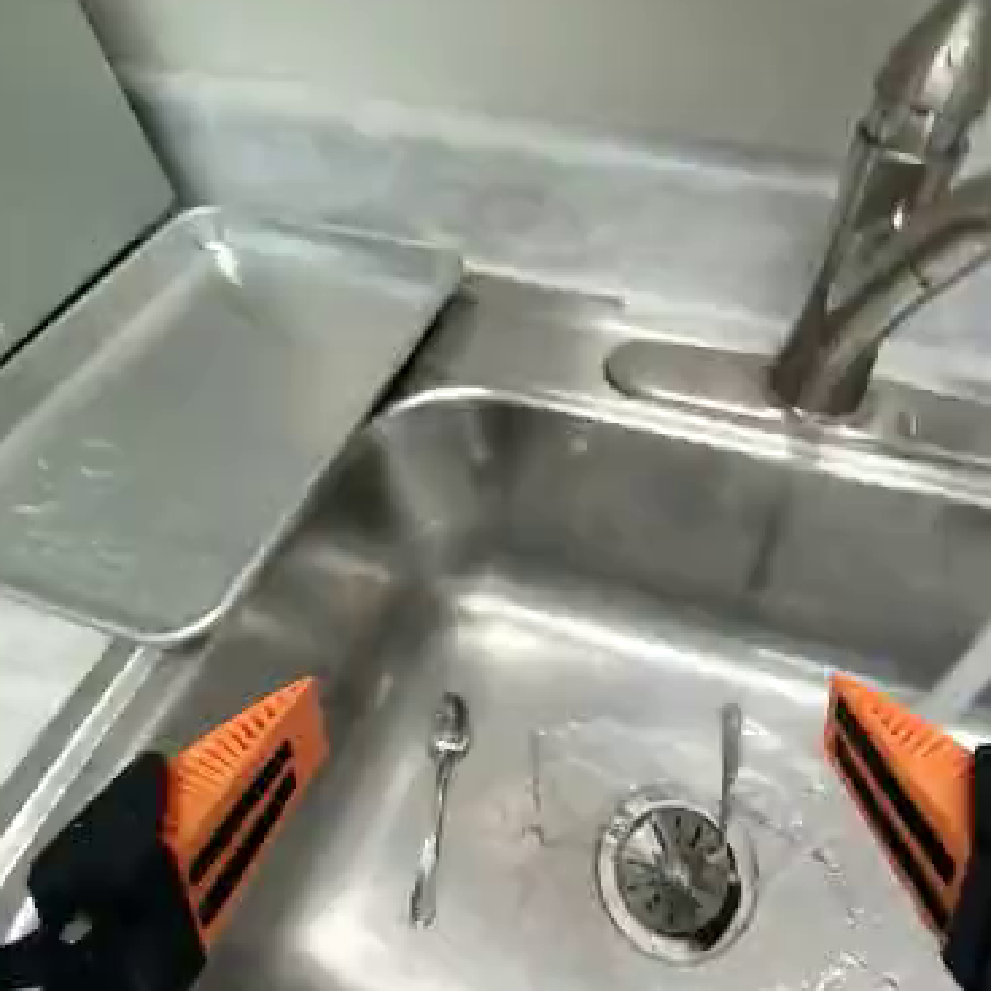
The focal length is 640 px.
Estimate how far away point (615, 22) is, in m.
0.362
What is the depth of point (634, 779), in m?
0.491
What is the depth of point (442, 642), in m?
0.524
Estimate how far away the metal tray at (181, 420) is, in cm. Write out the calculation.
Actual span ≈ 31.8 cm
Edge pixels: (9, 587), (371, 237)
Span in the image = sqrt((371 - 9)^2 + (587 - 237)^2) = 504 px
Depth = focal length * actual span / span in the image = 640 * 31.8 / 504 = 40.4 cm
